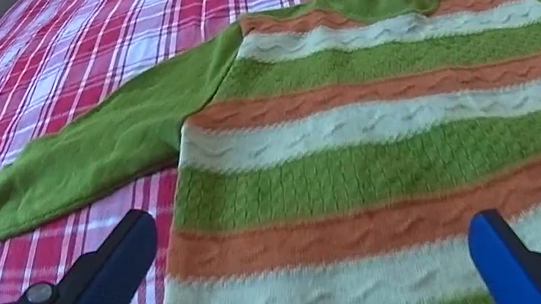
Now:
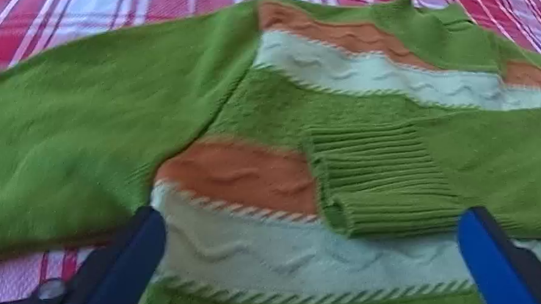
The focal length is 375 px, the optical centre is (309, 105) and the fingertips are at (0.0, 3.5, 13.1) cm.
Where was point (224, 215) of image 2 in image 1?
[221, 135]
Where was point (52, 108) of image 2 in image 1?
[130, 113]
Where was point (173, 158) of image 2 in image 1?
[194, 114]
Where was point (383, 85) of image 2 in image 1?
[320, 46]
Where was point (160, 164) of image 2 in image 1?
[187, 120]
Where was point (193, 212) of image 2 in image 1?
[204, 137]
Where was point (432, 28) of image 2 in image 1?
out of view
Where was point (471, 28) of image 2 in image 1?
out of view
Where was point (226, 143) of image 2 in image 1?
[221, 102]
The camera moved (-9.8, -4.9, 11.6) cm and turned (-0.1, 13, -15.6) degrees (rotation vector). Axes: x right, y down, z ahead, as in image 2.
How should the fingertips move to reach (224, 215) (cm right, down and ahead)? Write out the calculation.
Same point in image 1: (221, 135)
Lens distortion: small
Without the rotation = (221, 135) rotated by (0.1, -13, 15.6) degrees = (120, 98)
Parallax in y = 98 - 215 = -117 px
Pixels from centre = 98 - 105 = -7 px
Depth = (focal length * move down - pixels from centre * move ahead) / parallax = (375 * (-4.9) - (-7) * 11.6) / (-117) = (-1837.5 - (-81.2)) / (-117) = -1756.3 / (-117) = 15.0 cm
Right of the camera ≈ -3.6 cm
Down from the camera ≈ 4.6 cm
From the fingertips = (right, down, depth) - fingertips = (-3.6, 4.6, 15.0) - (0.0, 3.5, 13.1) = (-3.6, 1.1, 1.9) cm
Between the fingers? no
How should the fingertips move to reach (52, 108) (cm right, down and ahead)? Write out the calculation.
Same point in image 1: (130, 113)
Lens distortion: too large to triangulate
Estimated depth ≈ 16.1 cm
Right of the camera ≈ -13.3 cm
Down from the camera ≈ 0.2 cm
From the fingertips = (right, down, depth) - fingertips = (-13.3, 0.2, 16.1) - (0.0, 3.5, 13.1) = (-13.3, -3.3, 3.0) cm
Between the fingers? no
